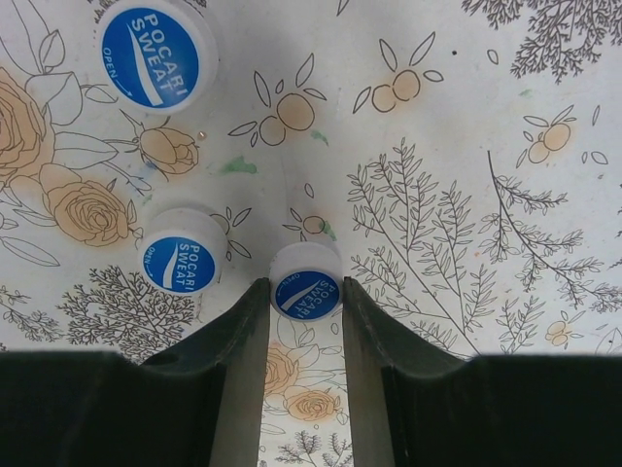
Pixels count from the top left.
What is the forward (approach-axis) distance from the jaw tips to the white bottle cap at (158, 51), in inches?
0.7 inches
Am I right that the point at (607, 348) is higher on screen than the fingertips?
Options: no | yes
no
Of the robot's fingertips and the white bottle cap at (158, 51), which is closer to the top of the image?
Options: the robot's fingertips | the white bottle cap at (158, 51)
the white bottle cap at (158, 51)
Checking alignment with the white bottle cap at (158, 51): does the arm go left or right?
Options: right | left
left
